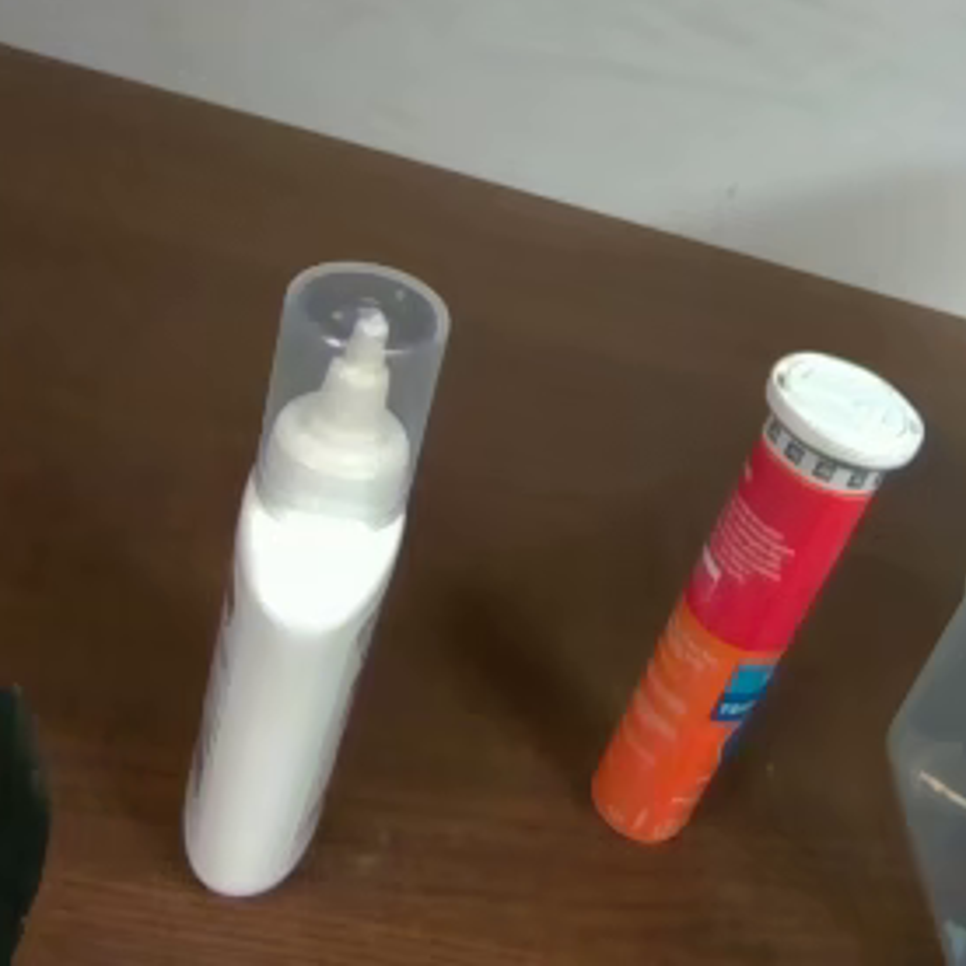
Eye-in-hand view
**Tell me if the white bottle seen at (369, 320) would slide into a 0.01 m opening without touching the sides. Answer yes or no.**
No.

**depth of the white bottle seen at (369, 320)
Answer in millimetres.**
Approximately 201 mm.

